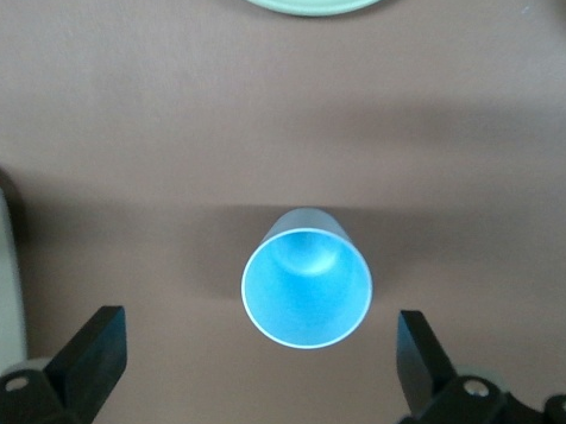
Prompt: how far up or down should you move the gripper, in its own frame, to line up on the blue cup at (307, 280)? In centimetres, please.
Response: 4.6 cm down.

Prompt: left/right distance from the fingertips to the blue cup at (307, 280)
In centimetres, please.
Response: 2.2 cm right.

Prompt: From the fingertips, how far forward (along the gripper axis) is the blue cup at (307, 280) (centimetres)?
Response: 18.4 cm.

